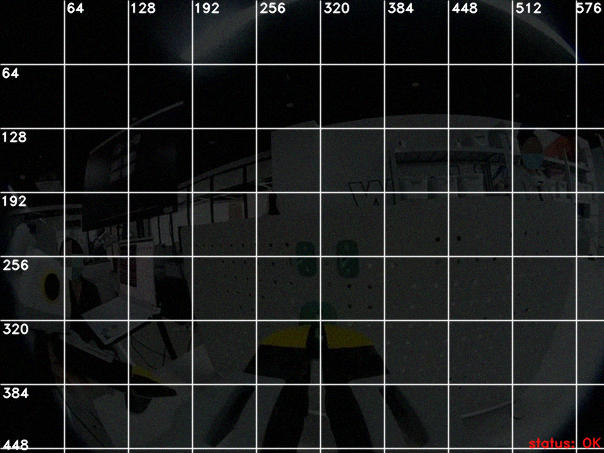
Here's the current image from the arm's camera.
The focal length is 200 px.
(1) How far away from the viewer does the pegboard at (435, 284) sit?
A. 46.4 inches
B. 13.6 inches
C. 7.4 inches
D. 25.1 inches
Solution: C
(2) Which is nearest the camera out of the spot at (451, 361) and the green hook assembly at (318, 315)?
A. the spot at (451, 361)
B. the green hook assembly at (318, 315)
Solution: B
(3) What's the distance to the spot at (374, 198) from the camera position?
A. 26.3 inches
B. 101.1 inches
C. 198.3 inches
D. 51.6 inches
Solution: B
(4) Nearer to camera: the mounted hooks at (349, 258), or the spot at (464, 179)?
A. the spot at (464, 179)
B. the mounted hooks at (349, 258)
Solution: B
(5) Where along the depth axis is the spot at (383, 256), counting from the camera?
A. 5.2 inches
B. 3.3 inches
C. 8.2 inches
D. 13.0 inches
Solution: C
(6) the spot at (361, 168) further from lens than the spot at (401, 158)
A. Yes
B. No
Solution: A
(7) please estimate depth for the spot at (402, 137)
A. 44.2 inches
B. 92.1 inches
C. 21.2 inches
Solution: B
